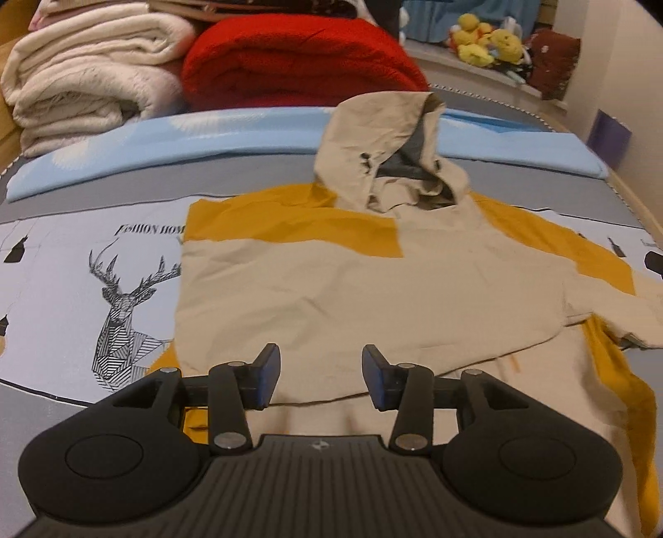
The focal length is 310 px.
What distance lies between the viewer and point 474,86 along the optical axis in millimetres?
977

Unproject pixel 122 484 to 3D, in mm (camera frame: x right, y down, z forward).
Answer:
(-38, 40, 38)

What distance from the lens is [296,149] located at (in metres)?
0.53

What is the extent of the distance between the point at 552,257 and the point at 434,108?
13.75 inches

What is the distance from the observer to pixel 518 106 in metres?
1.02

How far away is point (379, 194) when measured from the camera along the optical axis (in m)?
0.43

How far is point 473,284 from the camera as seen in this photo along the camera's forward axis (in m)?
0.35

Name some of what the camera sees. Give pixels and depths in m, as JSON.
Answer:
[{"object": "folded light-blue quilt", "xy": [187, 137], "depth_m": 0.508}, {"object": "red blanket", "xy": [298, 58], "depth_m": 0.502}]

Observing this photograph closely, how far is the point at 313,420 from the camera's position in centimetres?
23.5

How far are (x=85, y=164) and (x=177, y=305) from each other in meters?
0.47

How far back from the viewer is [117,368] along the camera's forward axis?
250 mm

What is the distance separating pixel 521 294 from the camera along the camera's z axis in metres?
0.35

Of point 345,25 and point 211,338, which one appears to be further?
point 345,25

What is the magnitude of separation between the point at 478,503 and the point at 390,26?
94.6 centimetres

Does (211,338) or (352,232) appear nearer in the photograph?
(211,338)

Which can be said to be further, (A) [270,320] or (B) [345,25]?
(B) [345,25]

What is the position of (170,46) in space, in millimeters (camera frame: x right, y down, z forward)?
(-340, -512, 472)

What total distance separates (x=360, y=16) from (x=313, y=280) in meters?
0.72
